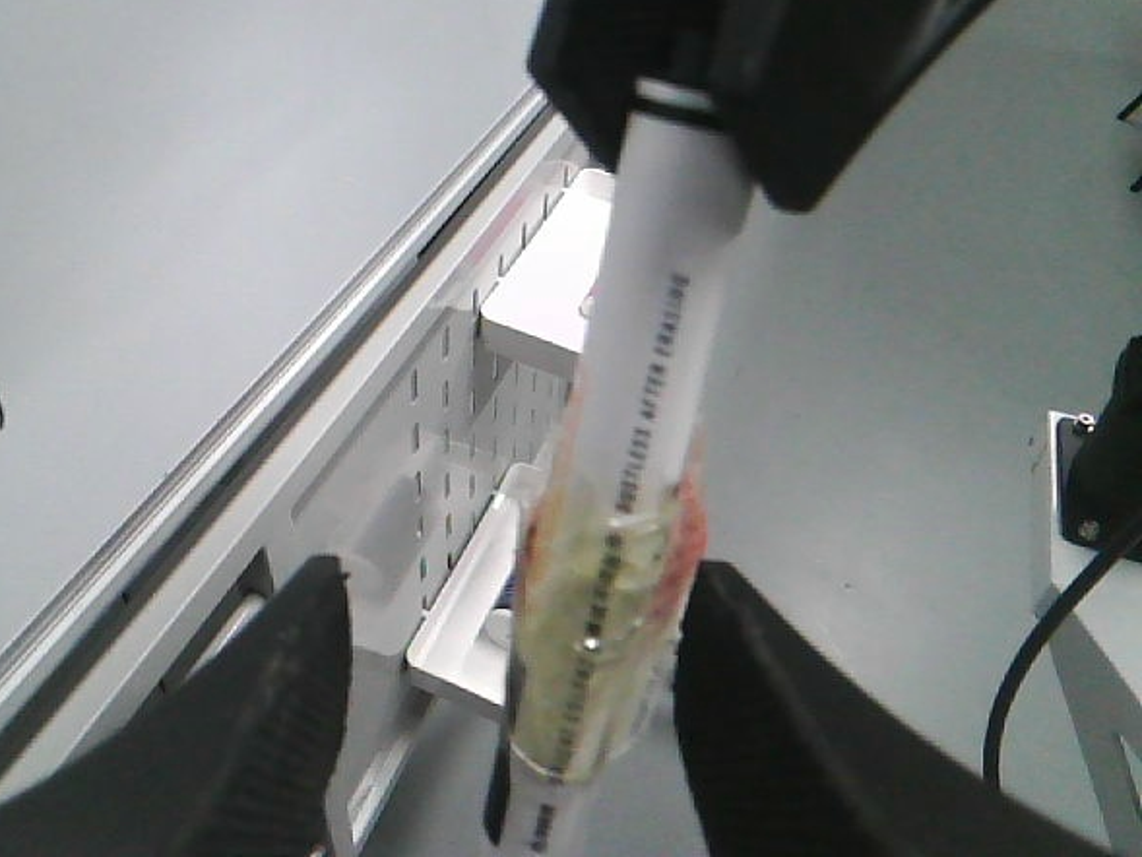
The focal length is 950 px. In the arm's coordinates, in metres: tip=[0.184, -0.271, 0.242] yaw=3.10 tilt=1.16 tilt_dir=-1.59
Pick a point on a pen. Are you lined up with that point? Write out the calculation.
Pen: pixel (660, 353)
Spot straight below the gripper: (519, 637)
Error right in the picture ≈ 0.015 m
Error up in the picture ≈ 0.016 m
Picture right, in the arm's axes = (cos(yaw), sin(yaw)) = (cos(3.10), sin(3.10)) = (-0.999, 0.042)
Picture up, in the arm's axes = (-sin(yaw), cos(yaw)) = (-0.042, -0.999)
Move = error right × picture right + error up × picture up = 0.015 × (-0.999, 0.042) + 0.016 × (-0.042, -0.999) = (-0.016, -0.015) m
New position = tip + move = (0.184, -0.271) + (-0.016, -0.015) = (0.168, -0.286) m
Distance to move = √((-0.016)² + (-0.015)²) = 0.022 m
Lined up (within 0.02 m)? 0.022 ≥ 0.02, so no
